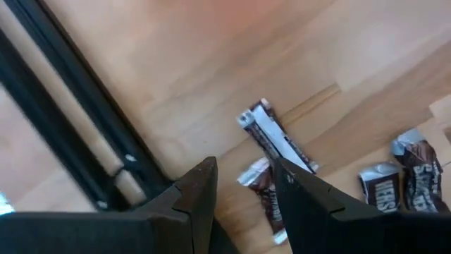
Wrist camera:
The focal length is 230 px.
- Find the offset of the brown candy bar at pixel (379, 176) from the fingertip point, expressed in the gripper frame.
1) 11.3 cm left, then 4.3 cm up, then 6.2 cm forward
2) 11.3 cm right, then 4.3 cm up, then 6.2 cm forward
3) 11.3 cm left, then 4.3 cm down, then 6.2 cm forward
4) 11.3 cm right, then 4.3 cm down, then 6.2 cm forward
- 4
